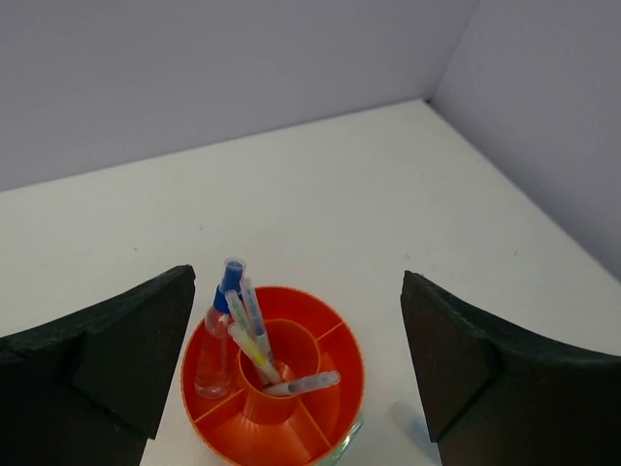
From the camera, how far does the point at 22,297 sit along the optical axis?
0.39 metres

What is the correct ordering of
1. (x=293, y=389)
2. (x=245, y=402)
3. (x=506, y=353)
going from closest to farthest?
(x=506, y=353) → (x=293, y=389) → (x=245, y=402)

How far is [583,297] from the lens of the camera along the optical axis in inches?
21.33

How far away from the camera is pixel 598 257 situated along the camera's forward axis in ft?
2.06

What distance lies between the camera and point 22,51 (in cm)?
37.1

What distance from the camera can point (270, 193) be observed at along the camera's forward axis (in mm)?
549

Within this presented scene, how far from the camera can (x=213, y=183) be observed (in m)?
0.54

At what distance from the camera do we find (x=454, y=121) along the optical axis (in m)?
0.78

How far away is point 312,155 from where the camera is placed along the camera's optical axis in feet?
2.02

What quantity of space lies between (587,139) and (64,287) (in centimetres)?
75.0

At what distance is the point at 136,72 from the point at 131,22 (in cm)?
5.7

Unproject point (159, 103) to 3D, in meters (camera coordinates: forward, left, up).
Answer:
(0.491, 0.196, 0.173)

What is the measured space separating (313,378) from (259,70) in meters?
0.44

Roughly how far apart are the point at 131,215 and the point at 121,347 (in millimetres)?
431

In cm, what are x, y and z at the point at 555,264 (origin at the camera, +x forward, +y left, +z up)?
(57.1, -37.1, -4.2)

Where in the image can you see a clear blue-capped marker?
[256, 316]

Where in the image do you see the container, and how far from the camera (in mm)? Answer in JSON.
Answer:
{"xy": [224, 427], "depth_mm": 324}

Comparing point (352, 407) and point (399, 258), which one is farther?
point (399, 258)

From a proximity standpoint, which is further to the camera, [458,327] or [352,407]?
[352,407]
